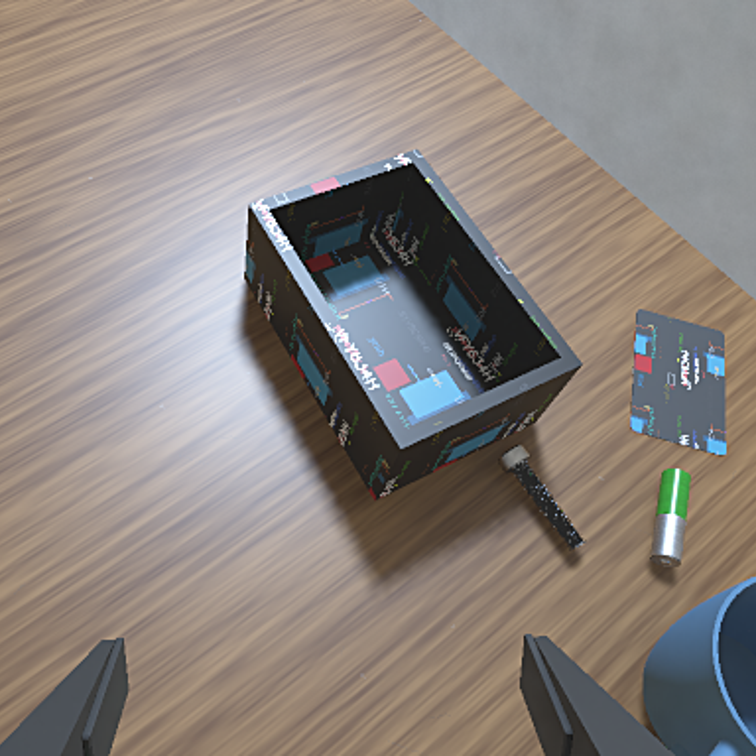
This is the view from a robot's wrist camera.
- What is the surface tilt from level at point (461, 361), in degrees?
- 0 deg.
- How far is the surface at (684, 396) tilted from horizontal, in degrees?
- 0 deg.
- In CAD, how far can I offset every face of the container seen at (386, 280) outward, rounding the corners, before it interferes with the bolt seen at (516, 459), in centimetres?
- 1.0 centimeters.
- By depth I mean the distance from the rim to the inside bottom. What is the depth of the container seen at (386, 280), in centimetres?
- 5.7 centimeters.
